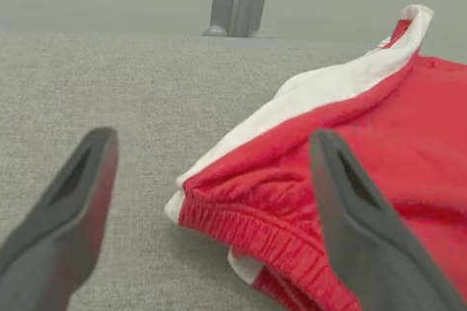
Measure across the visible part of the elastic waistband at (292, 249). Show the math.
Physical size ≈ 1.8 cm
Opposite edges: (276, 275), (305, 232)
Apparent size = sqrt((305 - 276)^2 + (275 - 232)^2) = 52 px
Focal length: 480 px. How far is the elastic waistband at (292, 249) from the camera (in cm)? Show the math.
Distance = focal length * physical size / apparent size = 480 * 1.8 / 52 = 16.6 cm
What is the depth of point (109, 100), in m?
0.305
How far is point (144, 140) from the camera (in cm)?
27.2
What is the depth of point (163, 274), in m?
0.201
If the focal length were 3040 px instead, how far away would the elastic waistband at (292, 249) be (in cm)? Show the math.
Distance = focal length * physical size / apparent size = 3040 * 1.8 / 52 = 105.2 cm
